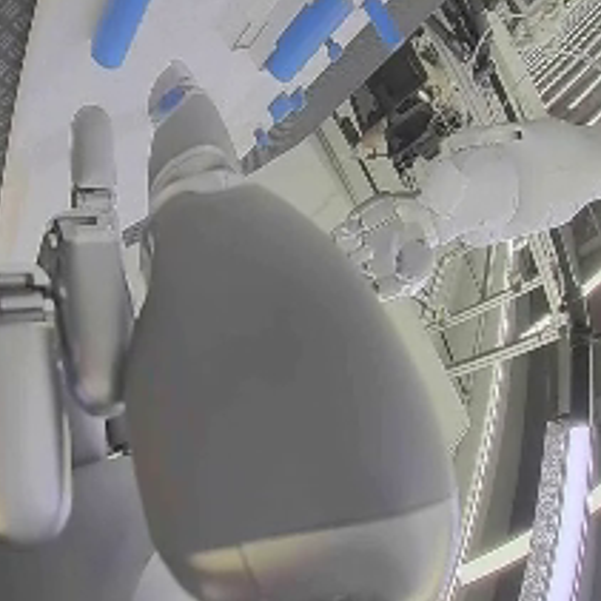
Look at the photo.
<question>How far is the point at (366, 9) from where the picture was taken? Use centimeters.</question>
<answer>About 29.7 centimeters from the camera.</answer>
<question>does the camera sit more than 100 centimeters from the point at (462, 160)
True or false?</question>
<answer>False.</answer>
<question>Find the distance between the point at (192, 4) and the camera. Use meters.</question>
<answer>I'd estimate 0.150 meters.</answer>
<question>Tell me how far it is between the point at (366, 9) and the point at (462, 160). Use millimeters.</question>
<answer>Best guess: 190 millimeters.</answer>
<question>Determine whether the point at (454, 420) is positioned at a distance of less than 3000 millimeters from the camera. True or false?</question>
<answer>True.</answer>
